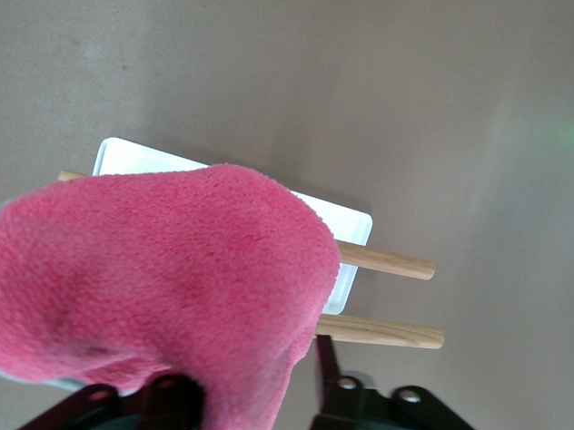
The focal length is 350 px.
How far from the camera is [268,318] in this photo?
0.109 meters

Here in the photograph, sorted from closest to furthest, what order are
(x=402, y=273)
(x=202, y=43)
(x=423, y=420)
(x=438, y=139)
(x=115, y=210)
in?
(x=423, y=420) < (x=115, y=210) < (x=402, y=273) < (x=202, y=43) < (x=438, y=139)

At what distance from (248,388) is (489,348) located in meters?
0.445

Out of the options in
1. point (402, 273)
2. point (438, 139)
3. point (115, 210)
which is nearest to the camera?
point (115, 210)

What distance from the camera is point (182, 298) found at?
108mm

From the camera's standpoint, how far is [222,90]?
278 mm

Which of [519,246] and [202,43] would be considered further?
[519,246]

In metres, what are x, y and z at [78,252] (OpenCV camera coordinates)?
(-0.064, 0.012, 0.108)

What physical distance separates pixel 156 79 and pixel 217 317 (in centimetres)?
21.7

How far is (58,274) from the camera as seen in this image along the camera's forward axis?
0.342 ft

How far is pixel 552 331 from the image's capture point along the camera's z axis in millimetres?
477

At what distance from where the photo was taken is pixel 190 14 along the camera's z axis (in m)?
0.261

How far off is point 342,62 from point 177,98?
5.68 inches

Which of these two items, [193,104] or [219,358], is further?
[193,104]

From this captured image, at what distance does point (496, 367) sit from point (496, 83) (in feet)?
1.158

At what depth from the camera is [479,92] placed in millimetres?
361

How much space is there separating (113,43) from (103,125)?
0.188ft

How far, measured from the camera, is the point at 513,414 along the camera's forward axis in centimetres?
48.1

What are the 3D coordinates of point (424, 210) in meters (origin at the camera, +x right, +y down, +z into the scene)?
(0.143, -0.005, 0.365)

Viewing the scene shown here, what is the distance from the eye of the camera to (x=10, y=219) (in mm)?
106

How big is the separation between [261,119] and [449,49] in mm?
202

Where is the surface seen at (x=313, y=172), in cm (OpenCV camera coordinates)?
(2.4, -3.8, 31.6)

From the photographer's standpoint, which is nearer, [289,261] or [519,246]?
[289,261]
